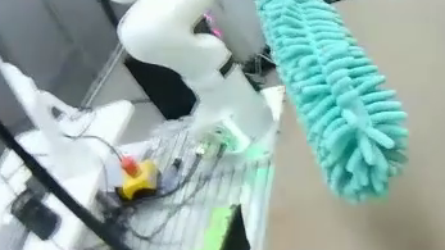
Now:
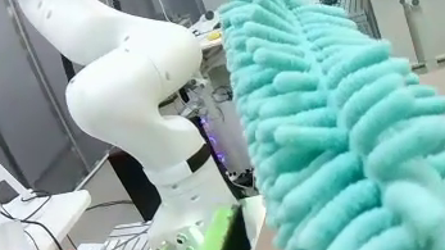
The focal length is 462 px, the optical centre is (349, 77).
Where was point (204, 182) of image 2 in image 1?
[233, 84]
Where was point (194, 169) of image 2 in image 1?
[225, 76]
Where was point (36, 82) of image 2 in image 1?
[39, 0]
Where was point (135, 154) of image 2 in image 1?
[177, 69]
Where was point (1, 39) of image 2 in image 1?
out of view
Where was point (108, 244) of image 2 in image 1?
[151, 143]
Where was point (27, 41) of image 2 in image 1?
out of view
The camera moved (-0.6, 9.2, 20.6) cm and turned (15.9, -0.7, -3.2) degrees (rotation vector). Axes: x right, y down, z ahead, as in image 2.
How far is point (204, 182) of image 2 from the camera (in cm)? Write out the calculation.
Match in image 1: (233, 84)
Lens distortion: too large to triangulate
Estimated depth ≈ 71.4 cm
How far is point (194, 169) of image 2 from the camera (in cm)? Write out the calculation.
Match in image 1: (225, 76)
Lens distortion: too large to triangulate
Estimated depth ≈ 69.7 cm
